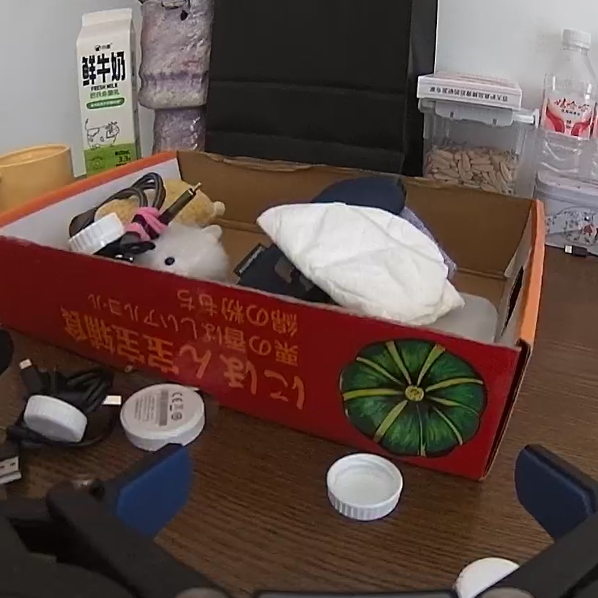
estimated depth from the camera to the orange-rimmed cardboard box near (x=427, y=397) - 20 centimeters
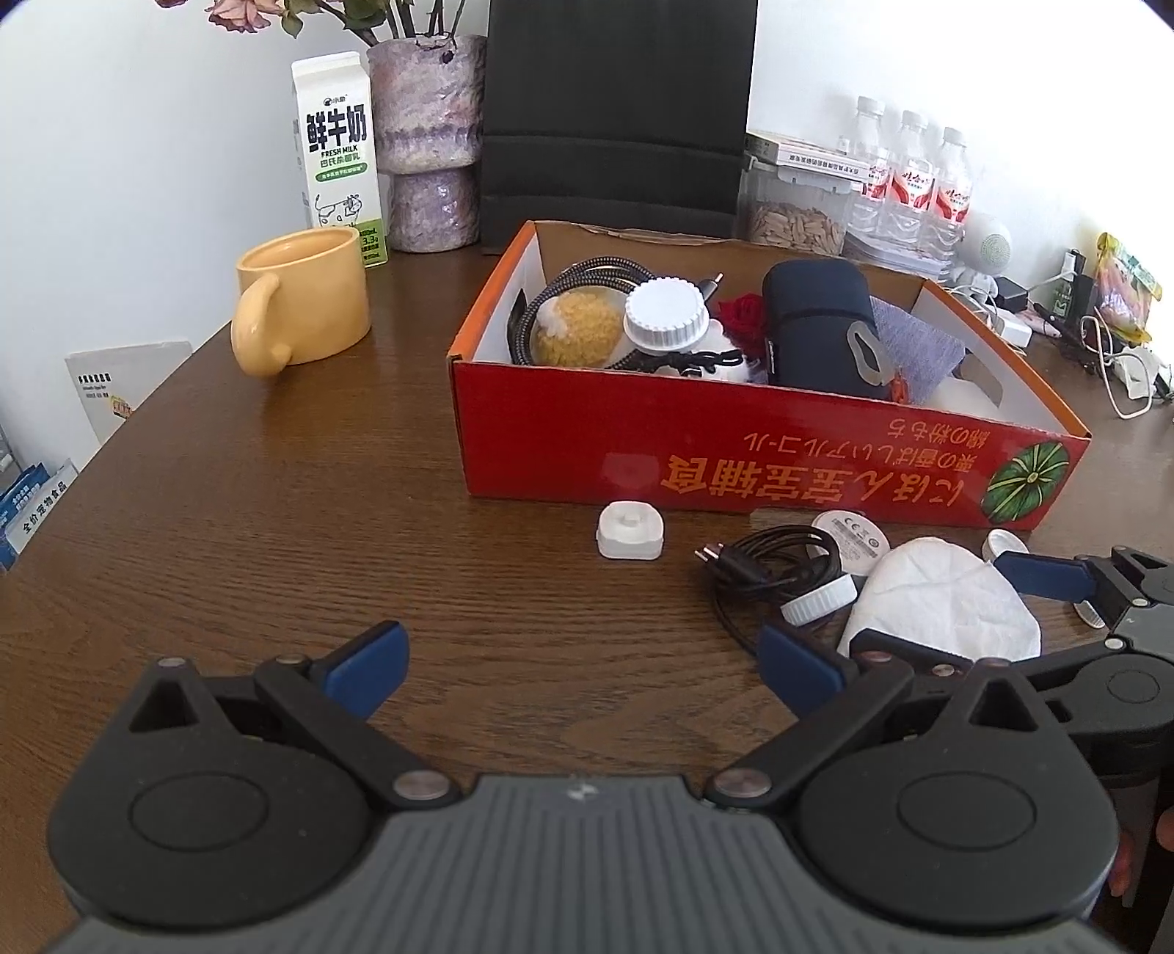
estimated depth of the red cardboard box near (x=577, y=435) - 22 centimeters
